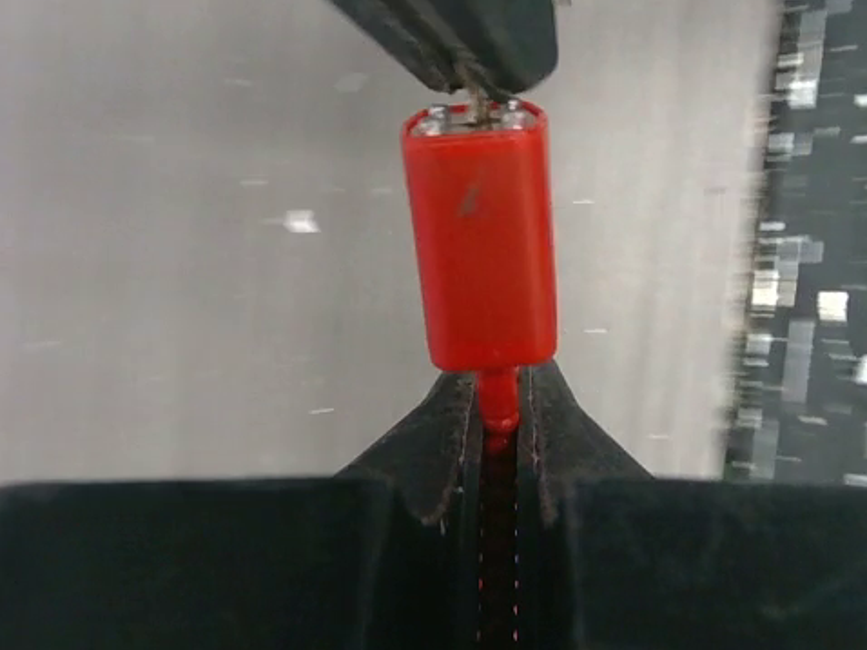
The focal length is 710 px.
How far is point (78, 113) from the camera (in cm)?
30.7
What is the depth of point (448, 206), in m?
0.087
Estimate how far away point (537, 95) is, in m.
0.300
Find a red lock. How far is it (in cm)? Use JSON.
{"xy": [477, 180], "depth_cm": 8.6}
